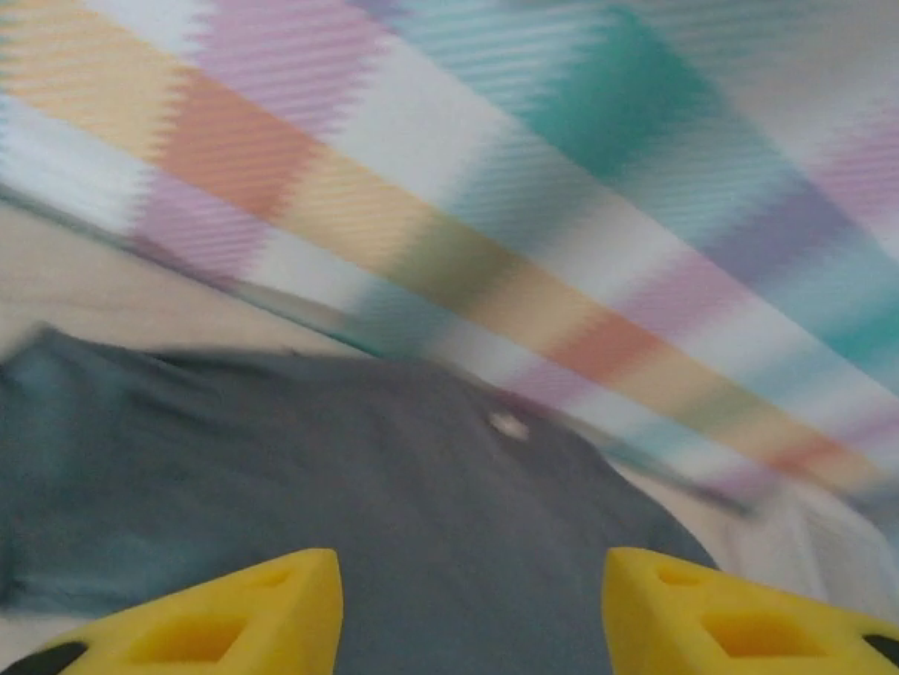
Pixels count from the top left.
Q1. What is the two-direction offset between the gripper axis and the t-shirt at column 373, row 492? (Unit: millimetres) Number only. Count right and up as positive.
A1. -75, -231

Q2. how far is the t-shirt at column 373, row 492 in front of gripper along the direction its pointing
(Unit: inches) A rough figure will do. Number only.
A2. 12

